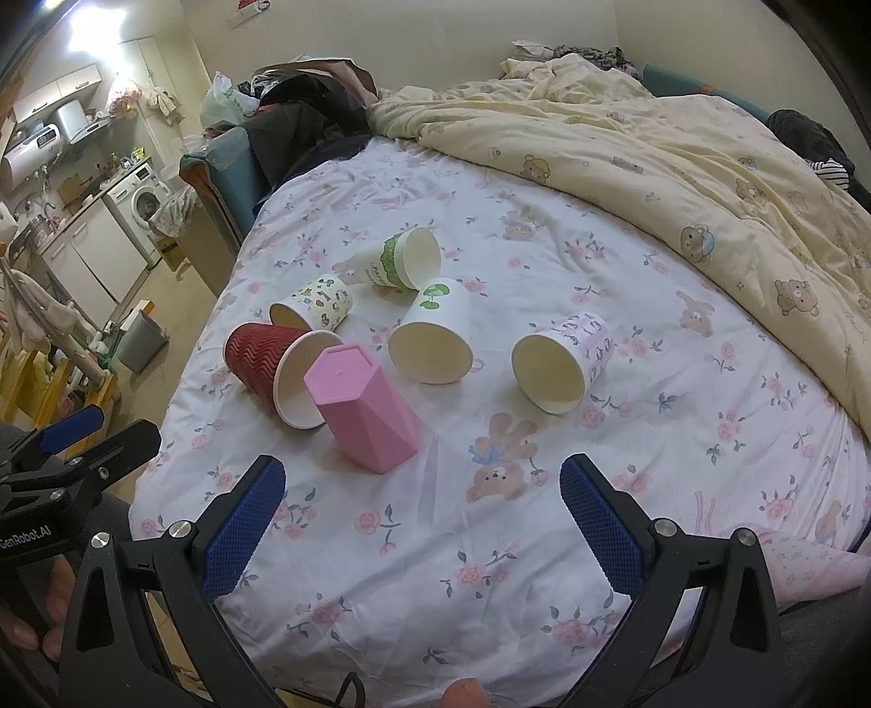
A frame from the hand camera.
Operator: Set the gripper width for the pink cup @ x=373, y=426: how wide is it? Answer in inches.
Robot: It's about 2.1 inches across.
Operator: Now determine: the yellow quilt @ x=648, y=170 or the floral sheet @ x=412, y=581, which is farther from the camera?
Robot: The yellow quilt is farther.
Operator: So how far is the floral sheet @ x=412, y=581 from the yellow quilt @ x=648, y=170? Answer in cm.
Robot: ~59.5 centimetres
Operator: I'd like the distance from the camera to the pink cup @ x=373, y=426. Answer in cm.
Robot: Roughly 21.9 centimetres from the viewpoint.
